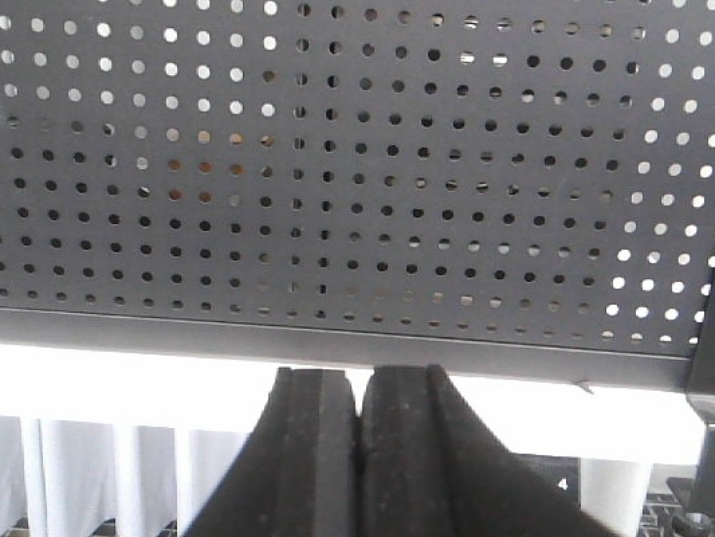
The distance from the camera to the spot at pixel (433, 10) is 12 in.
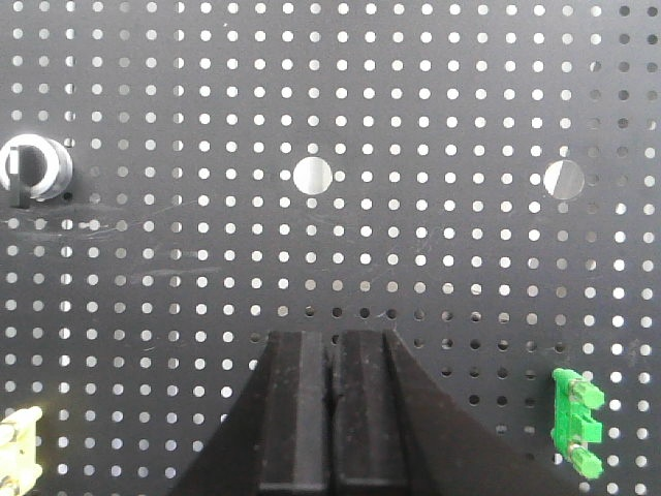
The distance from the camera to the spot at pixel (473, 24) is 12 in.
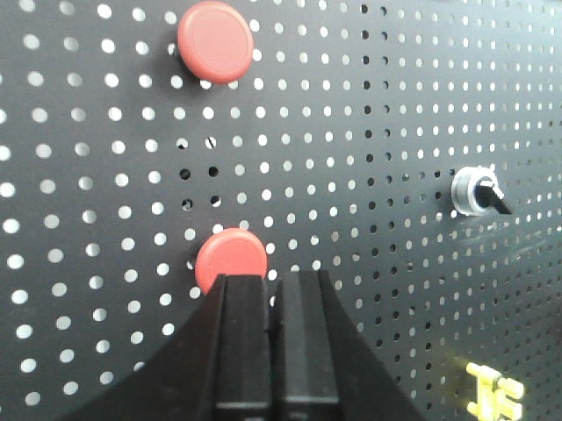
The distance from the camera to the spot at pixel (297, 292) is 4 in.
